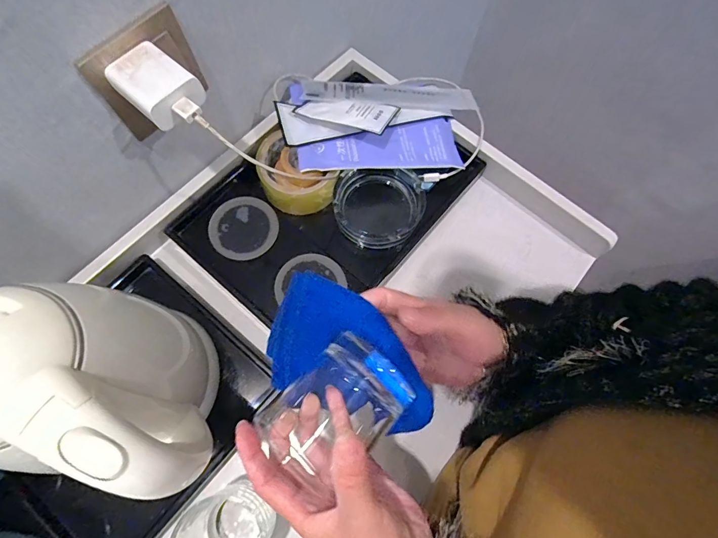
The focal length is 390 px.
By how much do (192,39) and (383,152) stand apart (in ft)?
0.704

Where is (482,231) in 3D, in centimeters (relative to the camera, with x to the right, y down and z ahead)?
(15.3, -4.6, 48.2)

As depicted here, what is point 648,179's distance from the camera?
85.3 centimetres

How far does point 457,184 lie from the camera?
501mm

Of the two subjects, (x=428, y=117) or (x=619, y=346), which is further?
(x=428, y=117)

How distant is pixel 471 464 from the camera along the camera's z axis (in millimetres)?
303

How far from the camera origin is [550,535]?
0.652 feet

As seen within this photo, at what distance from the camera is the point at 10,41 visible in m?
0.246

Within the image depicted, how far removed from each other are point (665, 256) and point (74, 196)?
1.200 m

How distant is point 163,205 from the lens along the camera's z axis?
43.3 centimetres

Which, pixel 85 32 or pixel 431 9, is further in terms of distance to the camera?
pixel 431 9

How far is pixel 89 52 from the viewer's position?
281mm

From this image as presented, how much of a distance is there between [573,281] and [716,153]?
0.566m

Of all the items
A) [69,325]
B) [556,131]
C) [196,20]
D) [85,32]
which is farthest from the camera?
[556,131]

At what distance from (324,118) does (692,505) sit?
0.417 m

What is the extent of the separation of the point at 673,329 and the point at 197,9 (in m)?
0.429

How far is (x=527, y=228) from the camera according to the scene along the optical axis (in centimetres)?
49.0

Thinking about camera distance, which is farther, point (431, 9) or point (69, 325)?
point (431, 9)

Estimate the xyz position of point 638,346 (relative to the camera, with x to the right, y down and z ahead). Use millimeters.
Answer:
(166, 46, 231)

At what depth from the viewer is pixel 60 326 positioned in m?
0.230

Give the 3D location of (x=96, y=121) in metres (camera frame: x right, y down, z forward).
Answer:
(-0.216, -0.122, 0.322)

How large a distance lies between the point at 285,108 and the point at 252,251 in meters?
0.164

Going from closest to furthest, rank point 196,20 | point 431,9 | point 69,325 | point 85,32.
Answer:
1. point 69,325
2. point 85,32
3. point 196,20
4. point 431,9
